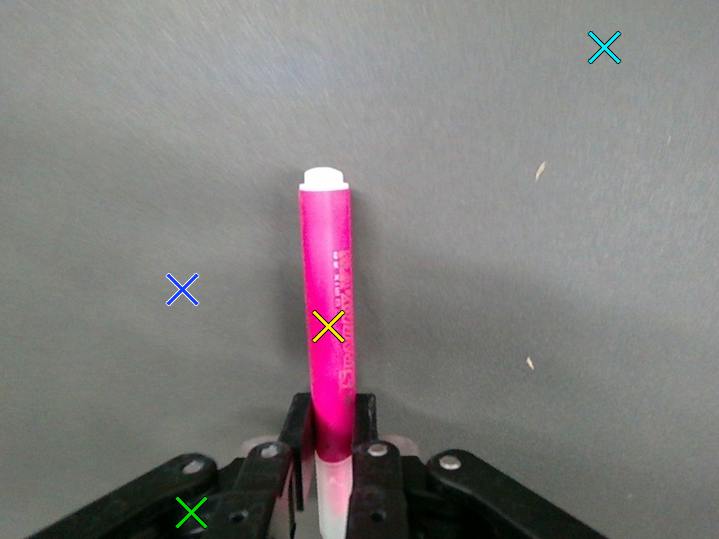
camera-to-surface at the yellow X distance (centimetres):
13.2
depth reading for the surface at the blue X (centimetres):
16.5
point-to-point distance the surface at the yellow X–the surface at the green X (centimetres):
5.9
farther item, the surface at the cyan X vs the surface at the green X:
surface at the cyan X
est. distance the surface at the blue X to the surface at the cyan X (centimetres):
17.2
